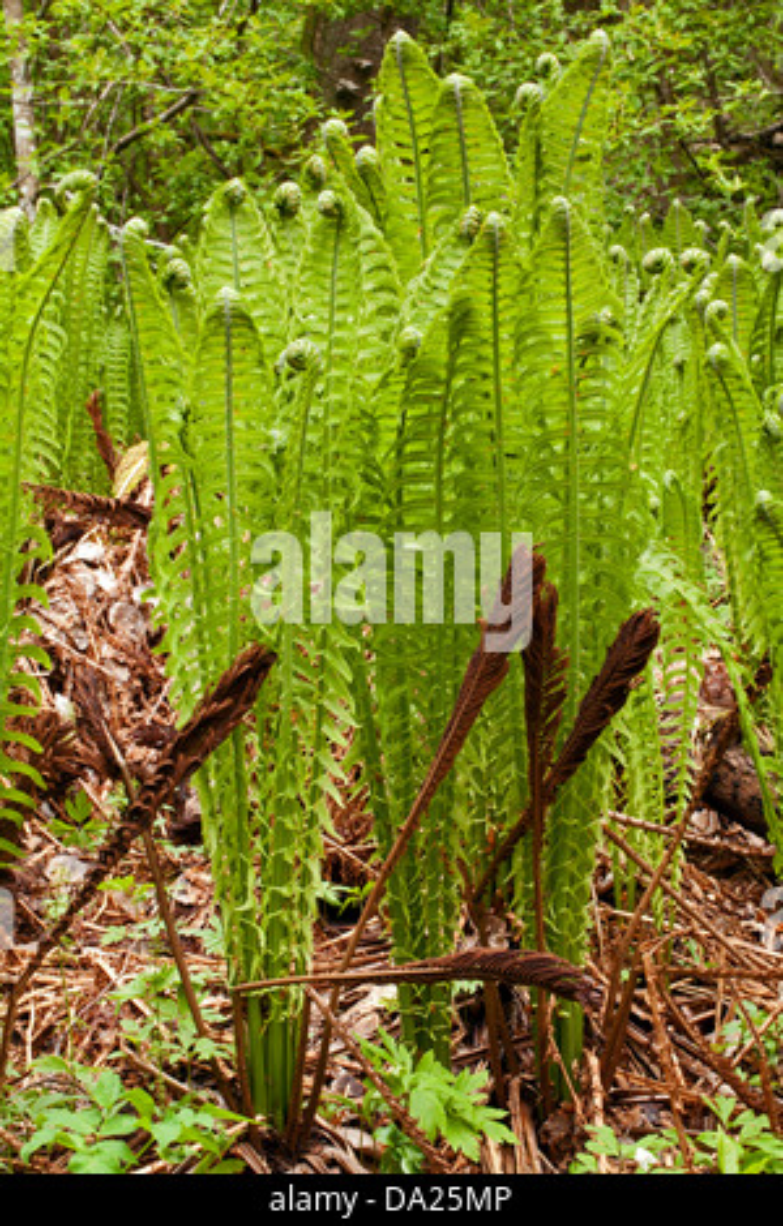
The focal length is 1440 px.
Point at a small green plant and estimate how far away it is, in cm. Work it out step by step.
Location: (429, 1104)
Edge pixels: (364, 1049), (515, 1143)
Span in the image = √((515 − 364)² + (1143 − 1049)²) = 178 px
Physical span ≈ 13.8 cm
Depth = focal length × physical span / span in the image = 1440 × 13.8 / 178 = 111.6 cm
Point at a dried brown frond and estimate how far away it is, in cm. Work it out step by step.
Location: (606, 692)
Edge pixels: (549, 794), (651, 609)
Span in the image = √((651 − 549)² + (794 − 609)²) = 211 px
Physical span ≈ 16.2 cm
Depth = focal length × physical span / span in the image = 1440 × 16.2 / 211 = 110.6 cm
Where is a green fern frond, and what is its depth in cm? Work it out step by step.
Location: (405, 147)
Edge pixels: (403, 32), (408, 277)
Span in the image = √((408 − 403)² + (277 − 32)²) = 245 px
Physical span ≈ 23.2 cm
Depth = focal length × physical span / span in the image = 1440 × 23.2 / 245 = 136.4 cm
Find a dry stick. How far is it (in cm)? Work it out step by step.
Location: (168, 919)
Edge pixels: (100, 716), (230, 1107)
Span in the image = √((230 − 100)² + (1107 − 716)²) = 412 px
Physical span ≈ 32.2 cm
Depth = focal length × physical span / span in the image = 1440 × 32.2 / 412 = 112.5 cm
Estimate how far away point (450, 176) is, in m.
1.303
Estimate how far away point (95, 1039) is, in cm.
134.8
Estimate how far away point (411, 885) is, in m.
1.234
